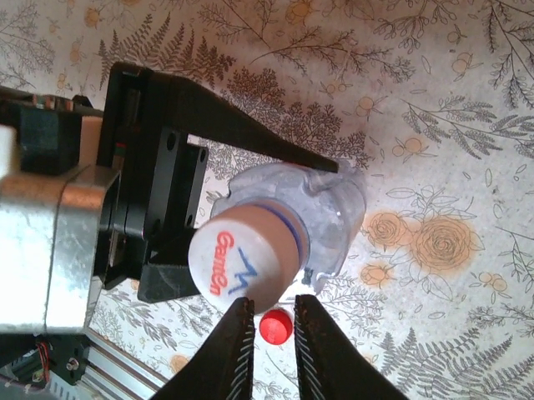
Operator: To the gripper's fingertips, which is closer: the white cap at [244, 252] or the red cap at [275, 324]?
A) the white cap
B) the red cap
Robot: A) the white cap
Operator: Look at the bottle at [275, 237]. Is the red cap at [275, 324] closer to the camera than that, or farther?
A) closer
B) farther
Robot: B) farther
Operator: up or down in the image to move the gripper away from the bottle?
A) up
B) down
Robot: B) down
